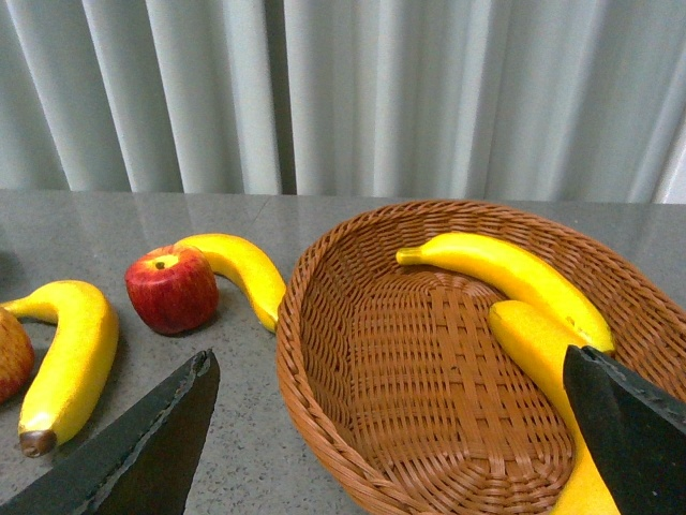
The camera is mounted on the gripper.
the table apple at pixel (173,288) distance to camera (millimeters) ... 325
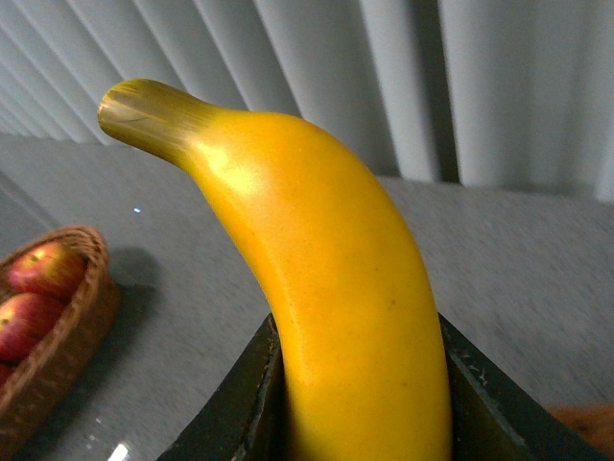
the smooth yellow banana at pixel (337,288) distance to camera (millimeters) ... 71
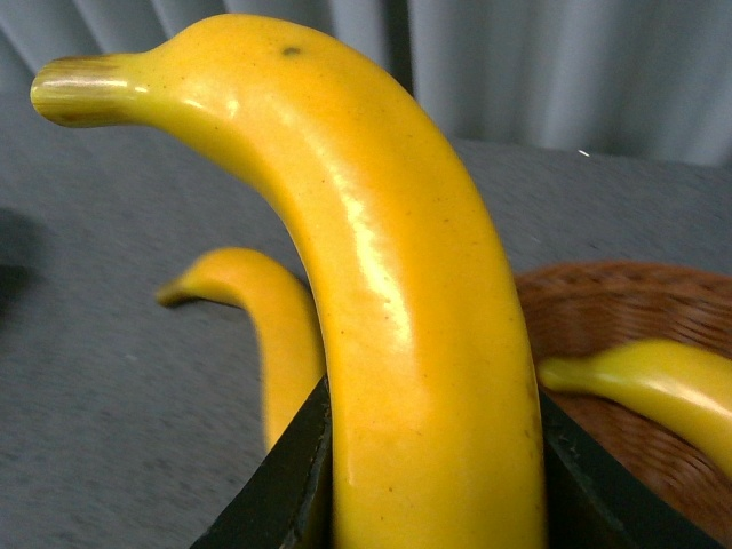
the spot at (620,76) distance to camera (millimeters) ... 348
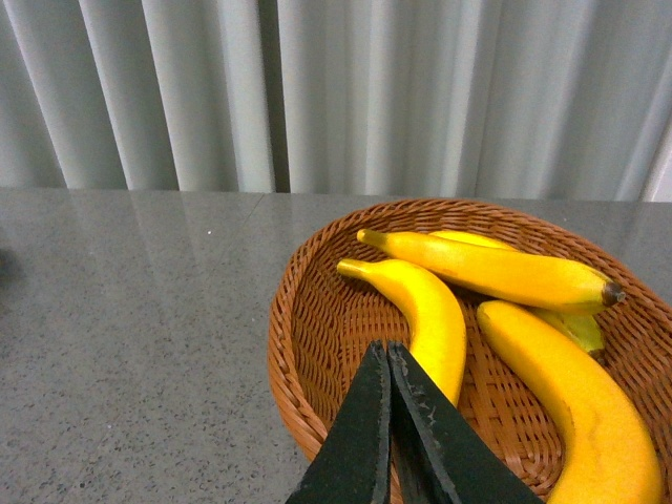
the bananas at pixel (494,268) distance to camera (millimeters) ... 308
